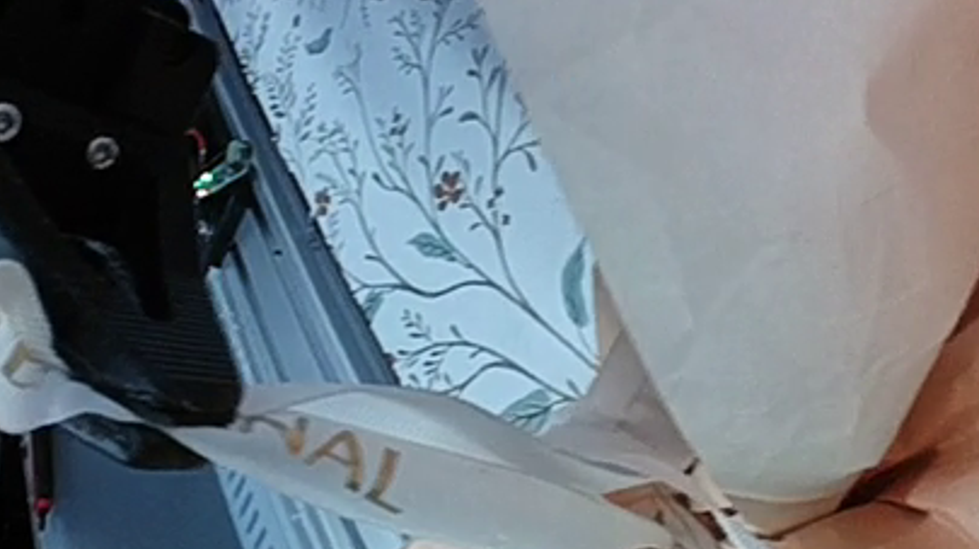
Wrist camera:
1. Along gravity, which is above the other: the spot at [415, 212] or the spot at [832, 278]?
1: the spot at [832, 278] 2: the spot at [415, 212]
1
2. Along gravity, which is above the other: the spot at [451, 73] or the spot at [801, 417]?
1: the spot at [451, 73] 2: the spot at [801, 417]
2
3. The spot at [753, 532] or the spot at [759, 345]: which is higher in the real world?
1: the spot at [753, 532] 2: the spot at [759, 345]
2
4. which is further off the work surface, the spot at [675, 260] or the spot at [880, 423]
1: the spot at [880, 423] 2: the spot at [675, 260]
2
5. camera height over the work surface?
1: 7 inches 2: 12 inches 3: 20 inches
1
